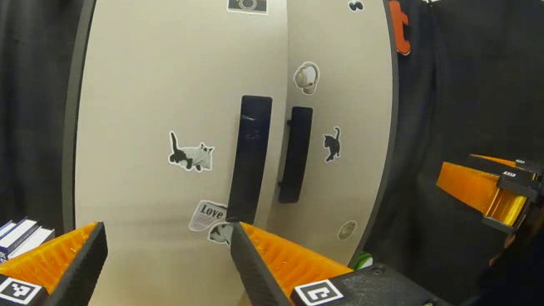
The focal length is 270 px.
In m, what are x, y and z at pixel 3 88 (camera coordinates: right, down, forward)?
(-0.642, -0.158, 0.382)

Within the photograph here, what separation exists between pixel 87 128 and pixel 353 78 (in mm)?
383

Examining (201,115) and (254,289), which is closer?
(254,289)

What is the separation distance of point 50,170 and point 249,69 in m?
0.607

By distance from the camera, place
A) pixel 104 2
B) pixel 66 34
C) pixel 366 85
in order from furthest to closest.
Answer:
pixel 66 34
pixel 366 85
pixel 104 2

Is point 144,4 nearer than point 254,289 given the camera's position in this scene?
No

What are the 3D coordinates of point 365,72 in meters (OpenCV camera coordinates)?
(0.163, -0.135, 0.404)

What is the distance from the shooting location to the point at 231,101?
28.1cm

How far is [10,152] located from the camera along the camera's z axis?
428mm

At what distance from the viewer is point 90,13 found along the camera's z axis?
224 mm

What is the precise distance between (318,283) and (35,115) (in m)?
0.720

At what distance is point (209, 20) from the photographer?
10.34 inches

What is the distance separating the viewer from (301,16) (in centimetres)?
35.1

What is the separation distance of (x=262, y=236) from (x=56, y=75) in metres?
0.674

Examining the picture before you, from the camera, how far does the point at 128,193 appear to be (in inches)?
10.48

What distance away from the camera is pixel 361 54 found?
398 millimetres

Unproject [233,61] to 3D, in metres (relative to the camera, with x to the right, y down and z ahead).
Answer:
(-0.039, -0.114, 0.275)

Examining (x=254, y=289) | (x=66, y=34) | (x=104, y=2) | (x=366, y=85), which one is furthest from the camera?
(x=66, y=34)

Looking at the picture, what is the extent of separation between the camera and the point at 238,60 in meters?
0.277

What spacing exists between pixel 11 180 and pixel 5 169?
3.9 cm

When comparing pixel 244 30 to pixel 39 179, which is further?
pixel 39 179

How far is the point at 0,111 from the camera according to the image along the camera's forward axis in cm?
38.6

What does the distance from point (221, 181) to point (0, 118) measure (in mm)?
609
